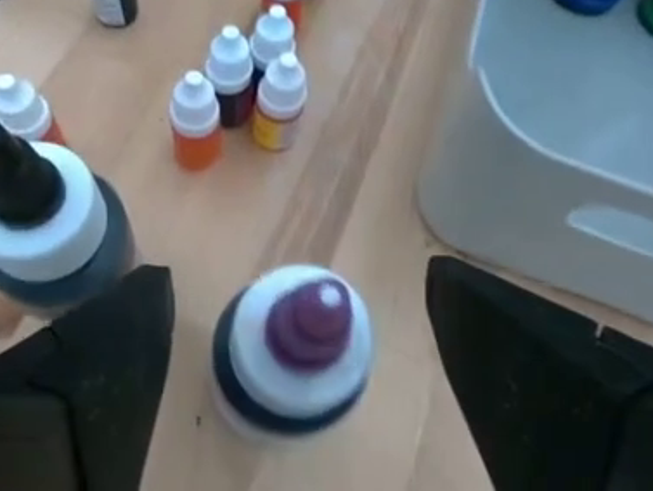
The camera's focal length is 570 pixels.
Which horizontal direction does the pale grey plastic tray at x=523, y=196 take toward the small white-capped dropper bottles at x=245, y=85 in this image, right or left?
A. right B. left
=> B
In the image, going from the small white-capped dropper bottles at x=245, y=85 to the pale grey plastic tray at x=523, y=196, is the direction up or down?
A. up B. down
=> B
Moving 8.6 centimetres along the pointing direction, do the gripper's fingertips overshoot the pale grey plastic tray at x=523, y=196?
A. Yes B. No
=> A
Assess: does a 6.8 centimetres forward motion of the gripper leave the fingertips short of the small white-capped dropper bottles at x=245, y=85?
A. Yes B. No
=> A
